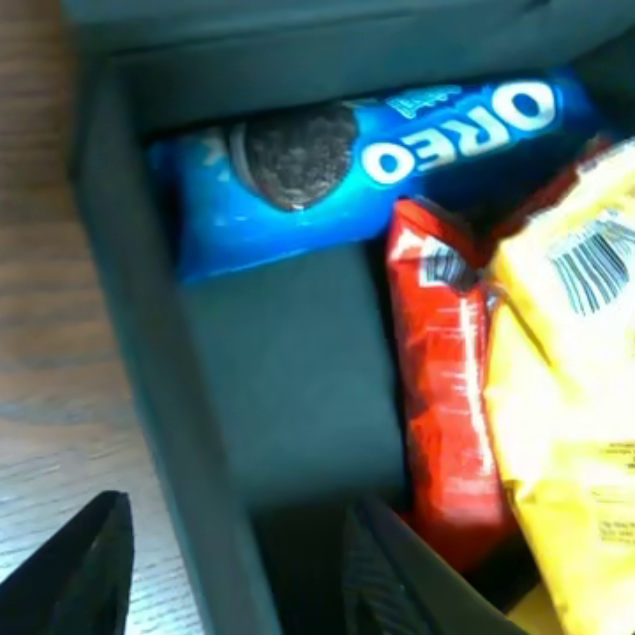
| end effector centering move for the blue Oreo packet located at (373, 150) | 4 centimetres right; 4 centimetres up. |
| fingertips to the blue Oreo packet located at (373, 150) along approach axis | 10 centimetres. |
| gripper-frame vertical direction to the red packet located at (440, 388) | Down. |
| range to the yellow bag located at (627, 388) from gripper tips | 12 centimetres. |
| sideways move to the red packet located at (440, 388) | 6 centimetres right. |
